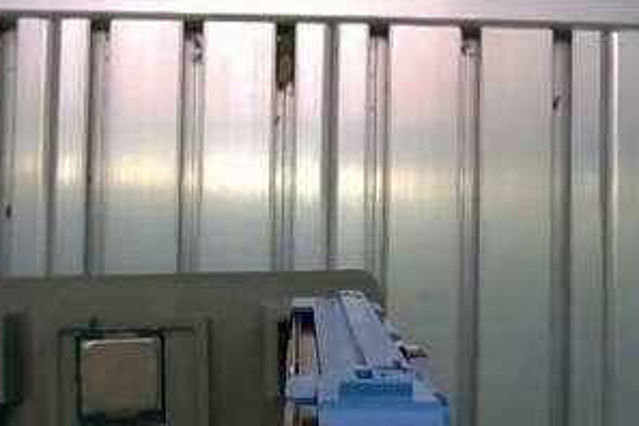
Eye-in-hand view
Prompt: Is it true that the chip located at (119, 379) is anywhere but the left half of the image?
Response: no

Prompt: If someone accidentally deleted half the image and the chip located at (119, 379) survived, which half went, right or left?
Response: right

